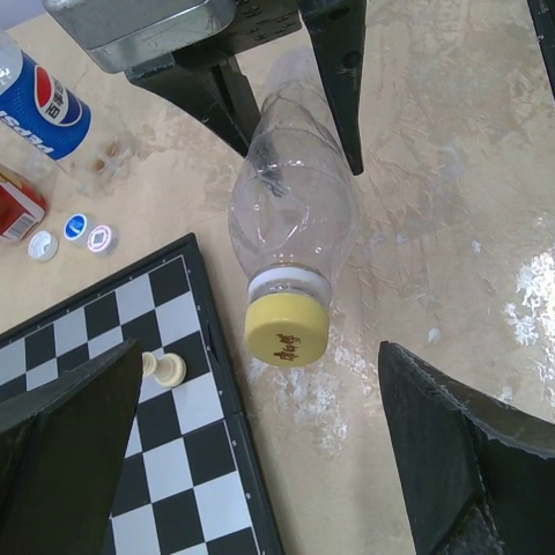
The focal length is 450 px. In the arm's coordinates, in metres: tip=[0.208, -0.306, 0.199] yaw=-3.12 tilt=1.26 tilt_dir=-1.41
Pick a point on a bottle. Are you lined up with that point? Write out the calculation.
Bottle: pixel (293, 220)
Where the gripper would land if lowered vertically: (276, 363)
Offset right in the picture ≈ 0.009 m
Offset up in the picture ≈ 0.053 m
Picture right, in the arm's axes = (cos(yaw), sin(yaw)) = (cos(-3.12), sin(-3.12)) = (-1.000, -0.022)
Picture up, in the arm's axes = (-sin(yaw), cos(yaw)) = (0.022, -1.000)
Move = offset right * picture right + offset up * picture up = 0.009 * (-1.000, -0.022) + 0.053 * (0.022, -1.000) = (-0.008, -0.053) m
Target = tip + move = (0.208, -0.306) + (-0.008, -0.053) = (0.200, -0.359) m
Length of the move = sqrt((-0.008)^2 + (-0.053)^2) = 0.054 m
Lined up (within 0.02 m)? 0.054 >= 0.02, so no
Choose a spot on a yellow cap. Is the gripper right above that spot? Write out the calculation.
Yellow cap: pixel (285, 323)
Where the gripper would land if lowered vertically: (276, 363)
Offset right in the picture ≈ 0.009 m
Offset up in the picture ≈ 0.010 m
Picture right, in the arm's axes = (cos(yaw), sin(yaw)) = (cos(-3.12), sin(-3.12)) = (-1.000, -0.022)
Picture up, in the arm's axes = (-sin(yaw), cos(yaw)) = (0.022, -1.000)
Move = offset right * picture right + offset up * picture up = 0.009 * (-1.000, -0.022) + 0.010 * (0.022, -1.000) = (-0.009, -0.010) m
Target = tip + move = (0.208, -0.306) + (-0.009, -0.010) = (0.199, -0.316) m
Length of the move = sqrt((-0.009)^2 + (-0.010)^2) = 0.013 m
Lined up (within 0.02 m)? 0.013 < 0.02, so yes
